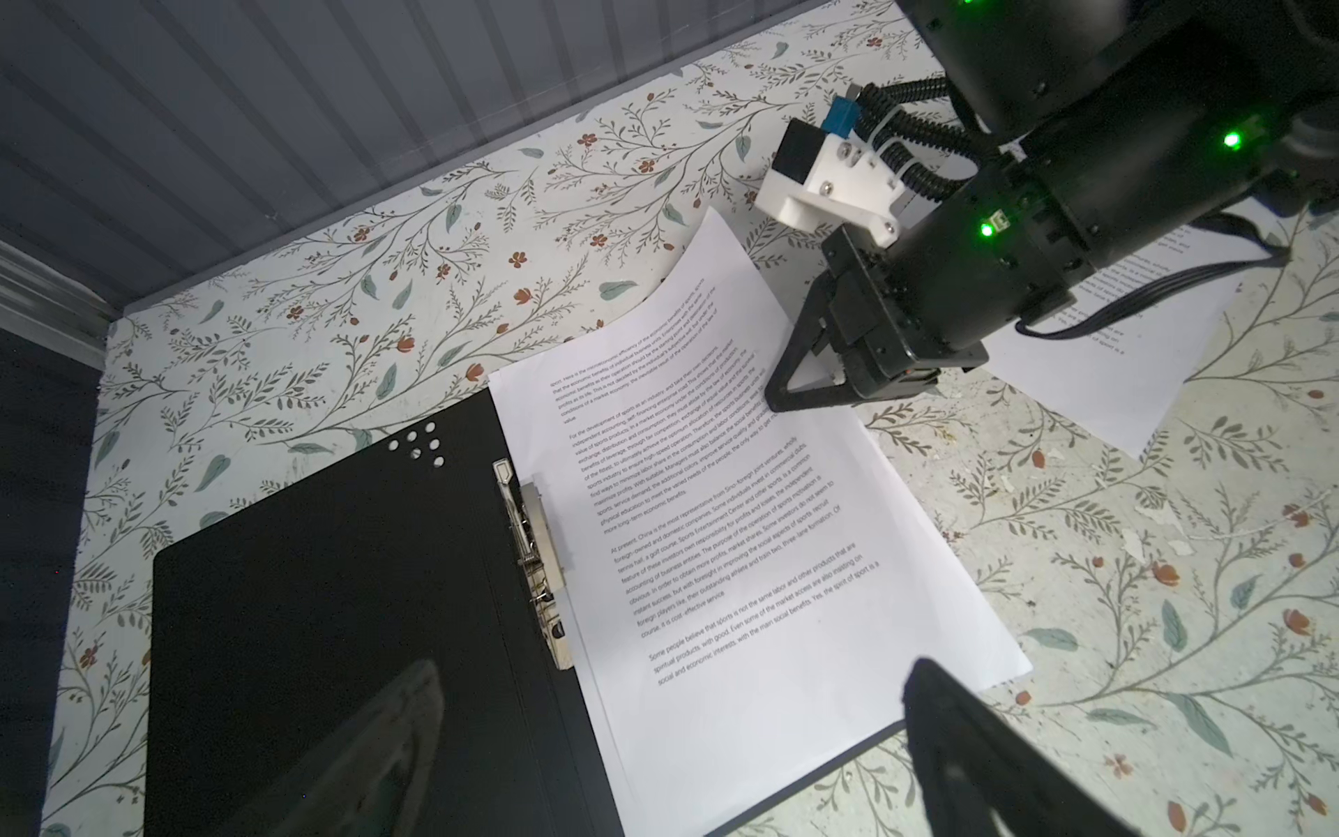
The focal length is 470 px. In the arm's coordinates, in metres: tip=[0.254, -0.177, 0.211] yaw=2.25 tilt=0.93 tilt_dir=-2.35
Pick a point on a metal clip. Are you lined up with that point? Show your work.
Metal clip: pixel (539, 552)
Where the gripper would land if lowered straight down: (715, 675)
Offset right in the picture ~ -0.107 m
Offset up in the picture ~ 0.066 m
Picture right, in the arm's axes = (cos(yaw), sin(yaw)) = (cos(2.25), sin(2.25)) = (-0.628, 0.778)
Picture up, in the arm's axes = (-sin(yaw), cos(yaw)) = (-0.778, -0.628)
Move = offset right * picture right + offset up * picture up = -0.107 * (-0.628, 0.778) + 0.066 * (-0.778, -0.628) = (0.016, -0.125) m
Target = tip + move = (0.254, -0.177) + (0.016, -0.125) = (0.270, -0.302) m
Length of the move = sqrt(0.016**2 + (-0.125)**2) = 0.126 m
Lined up (within 0.02 m)? 0.126 >= 0.02, so no
